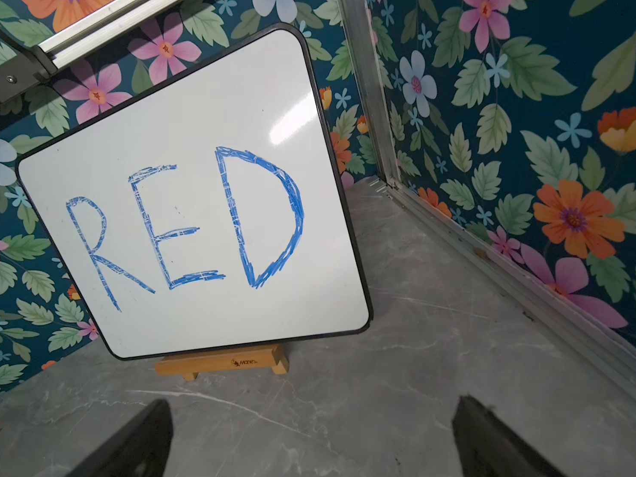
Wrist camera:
Q1. Treating the image as a 2D array with row 0 at the bottom, is the bright glare in a higher-numbered row than the wooden easel?
A1. yes

Q2. If you push the wooden easel sideways from its right side, as seen from the camera, does it move away from the gripper or toward the gripper?
A2. away from the gripper

Q3. Is the wooden easel in the direction the gripper goes when it moves right in the camera image?
A3. no

